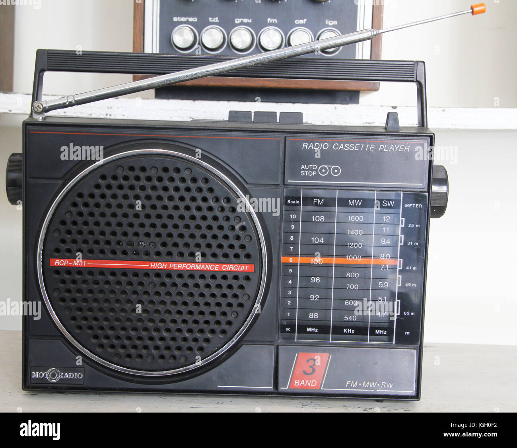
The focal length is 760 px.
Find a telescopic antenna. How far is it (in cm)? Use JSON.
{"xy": [227, 65], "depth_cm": 52.3}
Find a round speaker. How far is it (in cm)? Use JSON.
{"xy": [153, 261], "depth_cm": 51.9}
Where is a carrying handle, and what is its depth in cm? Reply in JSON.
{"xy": [196, 61], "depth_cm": 53.9}
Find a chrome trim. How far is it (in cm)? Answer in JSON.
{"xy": [109, 363], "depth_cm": 52.4}
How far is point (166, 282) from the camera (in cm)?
52.0
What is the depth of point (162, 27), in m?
0.635
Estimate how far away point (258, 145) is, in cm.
51.9
